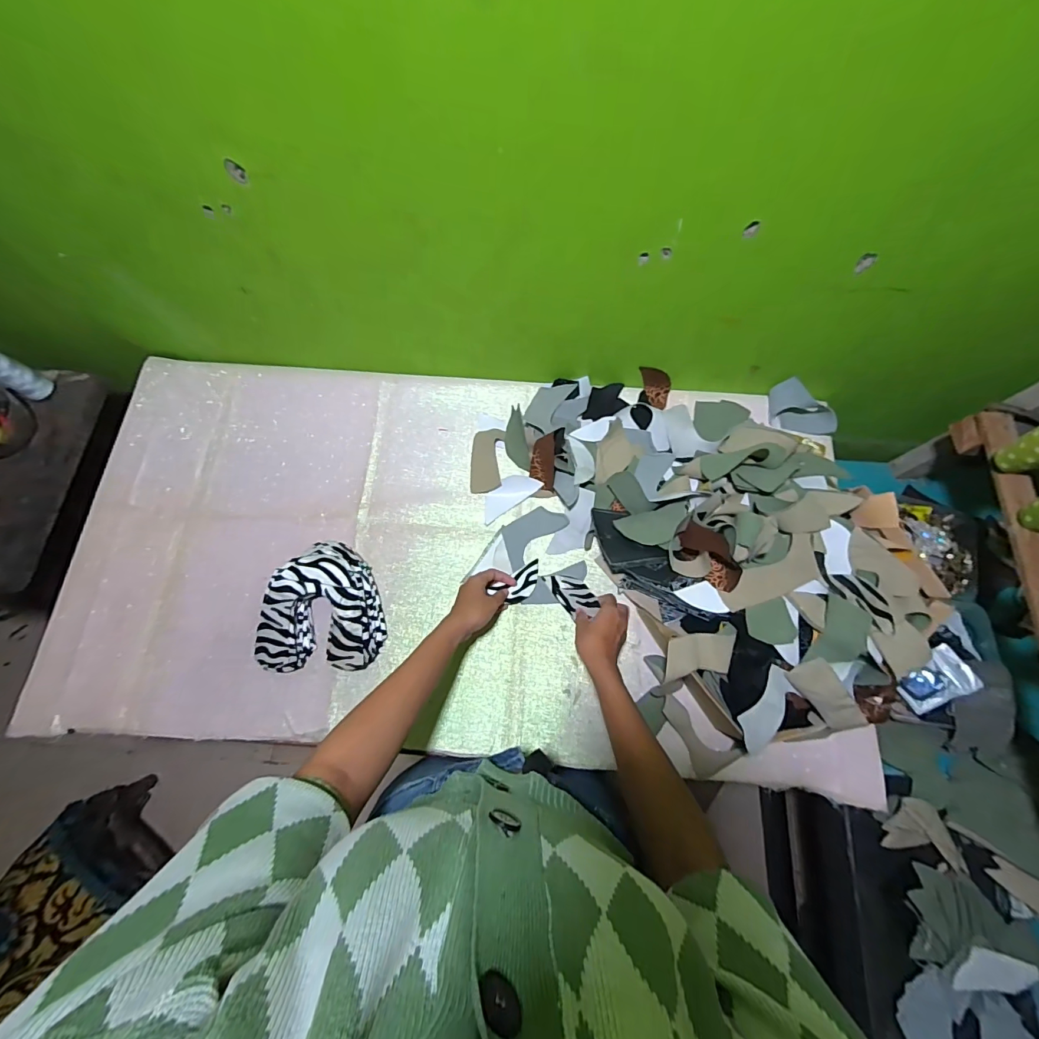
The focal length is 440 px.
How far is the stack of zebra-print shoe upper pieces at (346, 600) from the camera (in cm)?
64.3
